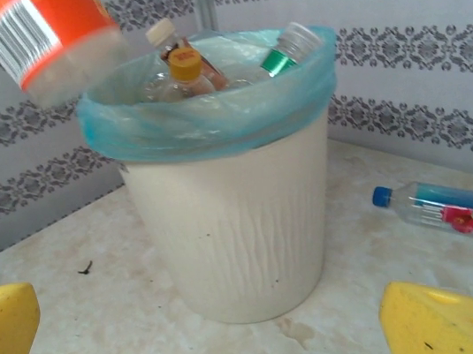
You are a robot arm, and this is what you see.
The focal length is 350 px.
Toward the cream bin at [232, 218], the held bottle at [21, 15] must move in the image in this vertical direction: down.
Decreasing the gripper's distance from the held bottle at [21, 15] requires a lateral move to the left.
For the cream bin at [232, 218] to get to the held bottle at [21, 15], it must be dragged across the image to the left.
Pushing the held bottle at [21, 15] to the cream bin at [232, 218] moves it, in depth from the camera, farther
